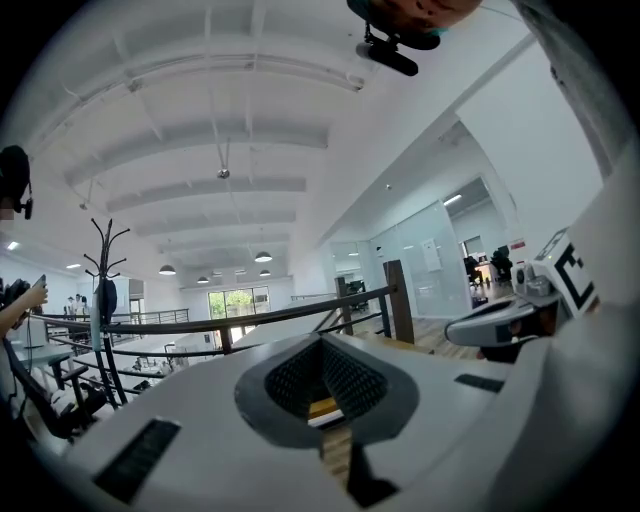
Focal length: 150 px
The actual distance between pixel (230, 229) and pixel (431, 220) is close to 5.93 meters.
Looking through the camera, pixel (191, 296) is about 5.54 meters away.
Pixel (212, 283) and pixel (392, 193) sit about 7.31 meters from each other.
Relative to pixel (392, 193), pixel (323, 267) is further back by 0.80 meters.
